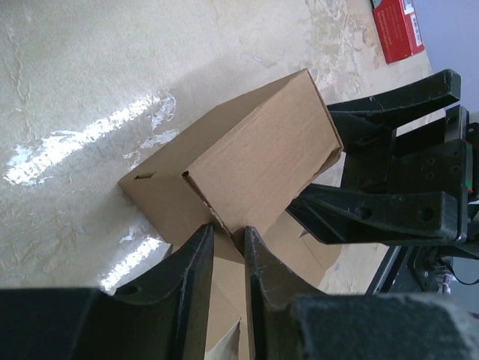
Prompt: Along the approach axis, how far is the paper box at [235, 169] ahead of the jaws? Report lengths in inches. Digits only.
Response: 0.8

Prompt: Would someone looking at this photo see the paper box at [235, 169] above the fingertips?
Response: yes

